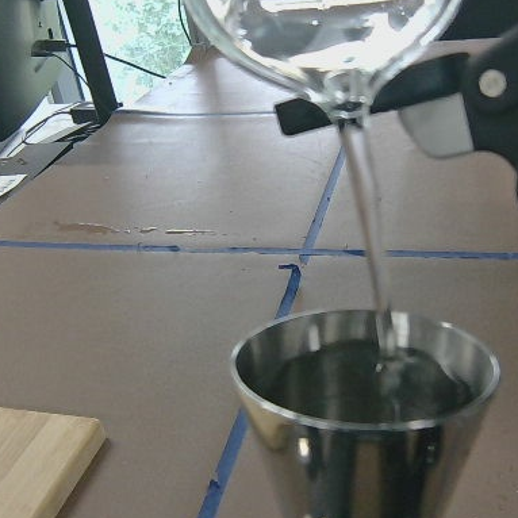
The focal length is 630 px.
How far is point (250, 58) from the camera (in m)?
0.116
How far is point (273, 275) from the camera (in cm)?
57.1
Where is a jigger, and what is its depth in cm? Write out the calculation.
Location: (337, 468)
Opposite edges: (254, 433), (475, 433)
Size in pixels = 475 - 254 = 221 px
True size ≈ 6.7 cm
Depth = focal length × true size / size in pixels = 630 × 6.7 / 221 = 19.1 cm
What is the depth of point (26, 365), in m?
0.492
